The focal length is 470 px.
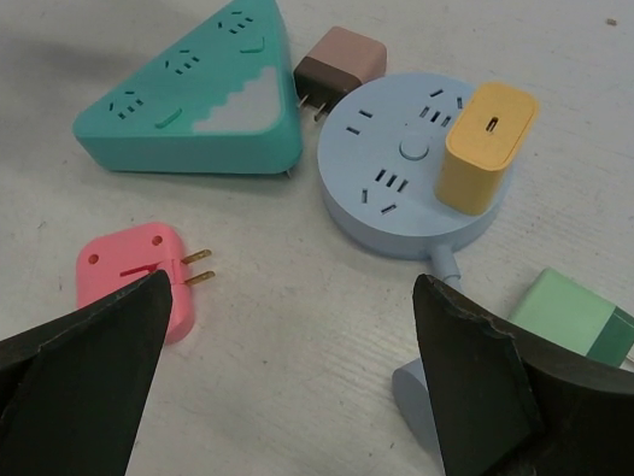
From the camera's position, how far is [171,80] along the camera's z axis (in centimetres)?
26.8

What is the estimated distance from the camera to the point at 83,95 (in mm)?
321

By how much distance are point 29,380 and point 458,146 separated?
16.6 centimetres

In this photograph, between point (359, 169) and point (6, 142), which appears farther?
point (6, 142)

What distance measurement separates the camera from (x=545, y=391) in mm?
68

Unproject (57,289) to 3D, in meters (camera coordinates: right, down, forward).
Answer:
(-0.147, 0.029, 0.263)

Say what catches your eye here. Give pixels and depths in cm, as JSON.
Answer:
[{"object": "green plug", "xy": [575, 321], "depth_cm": 20.0}, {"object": "brown adapter", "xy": [340, 64], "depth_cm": 27.2}]

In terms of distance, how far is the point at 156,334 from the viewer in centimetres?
13.8

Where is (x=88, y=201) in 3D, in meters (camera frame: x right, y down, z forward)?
(-0.139, -0.022, 0.285)

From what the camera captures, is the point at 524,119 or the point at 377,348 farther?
the point at 377,348

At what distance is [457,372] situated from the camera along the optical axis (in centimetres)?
10.7

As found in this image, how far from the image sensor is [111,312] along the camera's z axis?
4.24 inches

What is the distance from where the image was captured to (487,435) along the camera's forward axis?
8.9 cm

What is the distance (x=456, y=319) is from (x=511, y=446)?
3.4 centimetres

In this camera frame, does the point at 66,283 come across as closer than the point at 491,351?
No

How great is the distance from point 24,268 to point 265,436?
173mm

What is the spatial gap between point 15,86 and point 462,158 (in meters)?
0.321

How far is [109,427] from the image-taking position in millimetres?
106
